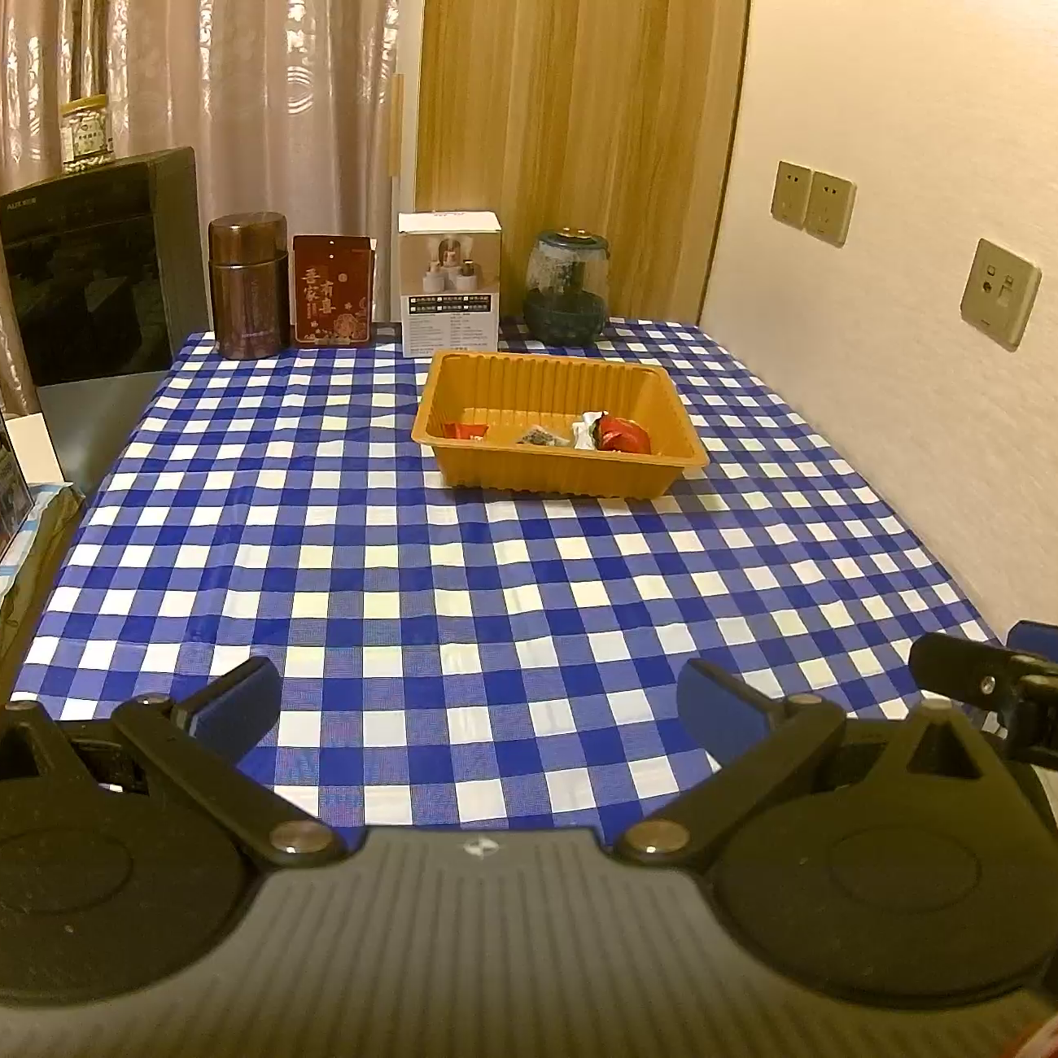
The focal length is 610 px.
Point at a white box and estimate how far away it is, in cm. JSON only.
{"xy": [448, 255], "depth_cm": 72.8}
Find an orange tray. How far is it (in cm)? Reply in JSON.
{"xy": [506, 391], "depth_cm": 69.1}
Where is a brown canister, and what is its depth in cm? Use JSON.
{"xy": [249, 244], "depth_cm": 69.4}
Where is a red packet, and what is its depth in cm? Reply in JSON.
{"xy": [330, 266], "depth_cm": 74.3}
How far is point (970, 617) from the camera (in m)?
0.45
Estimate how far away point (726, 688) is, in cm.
11.2
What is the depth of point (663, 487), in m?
0.56
